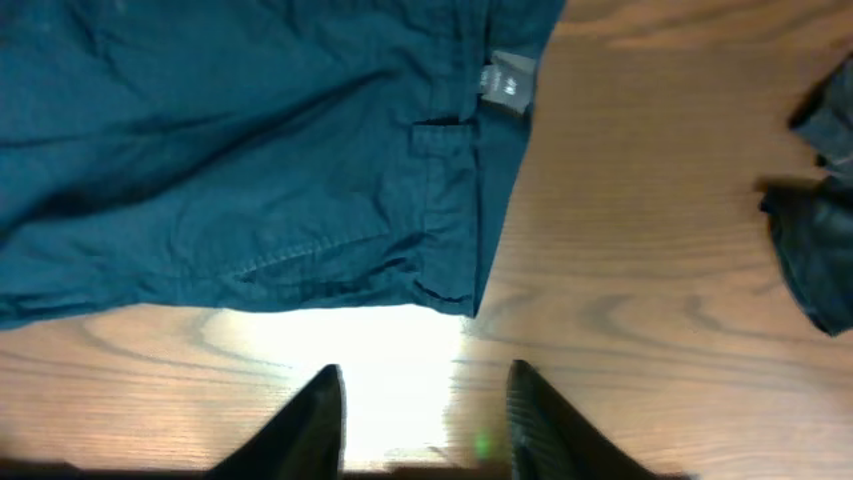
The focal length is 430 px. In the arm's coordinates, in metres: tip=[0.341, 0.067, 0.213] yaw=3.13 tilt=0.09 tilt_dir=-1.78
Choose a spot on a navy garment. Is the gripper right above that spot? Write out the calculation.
Navy garment: pixel (261, 155)
Going straight down, the gripper lands at: (419, 186)
Offset right in the picture ≈ -0.103 m
Offset up in the picture ≈ 0.020 m
Picture right, in the arm's axes = (cos(yaw), sin(yaw)) = (cos(3.13), sin(3.13)) = (-1.000, 0.012)
Picture up, in the arm's axes = (-sin(yaw), cos(yaw)) = (-0.012, -1.000)
Move = offset right × picture right + offset up × picture up = -0.103 × (-1.000, 0.012) + 0.020 × (-0.012, -1.000) = (0.103, -0.021) m
New position = tip + move = (0.341, 0.067) + (0.103, -0.021) = (0.444, 0.046) m
Distance to move = √(0.103² + (-0.021)²) = 0.105 m
Lined up (within 0.02 m)? 0.105 ≥ 0.02, so no
